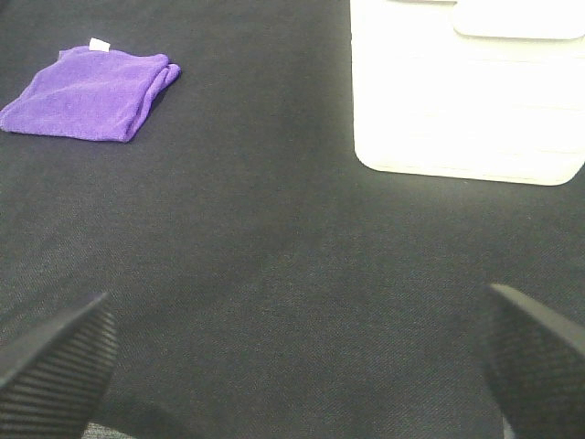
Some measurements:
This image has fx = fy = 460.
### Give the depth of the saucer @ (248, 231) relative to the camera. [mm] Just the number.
not found

